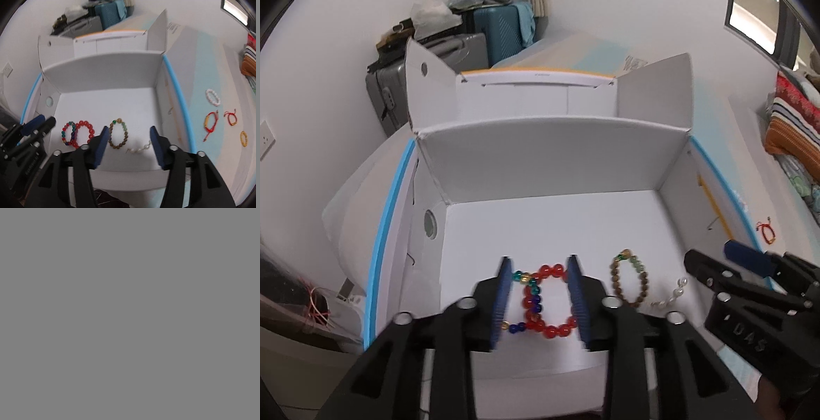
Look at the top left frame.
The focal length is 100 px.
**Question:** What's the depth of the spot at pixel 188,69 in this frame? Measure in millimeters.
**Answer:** It's about 335 millimeters away.

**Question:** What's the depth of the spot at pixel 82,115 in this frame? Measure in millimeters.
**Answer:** It's about 247 millimeters away.

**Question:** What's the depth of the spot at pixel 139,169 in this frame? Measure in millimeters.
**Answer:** It's about 180 millimeters away.

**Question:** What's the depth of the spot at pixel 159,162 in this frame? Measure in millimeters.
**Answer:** It's about 73 millimeters away.

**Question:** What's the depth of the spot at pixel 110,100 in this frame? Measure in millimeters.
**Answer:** It's about 267 millimeters away.

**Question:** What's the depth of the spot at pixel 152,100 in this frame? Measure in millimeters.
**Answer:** It's about 262 millimeters away.

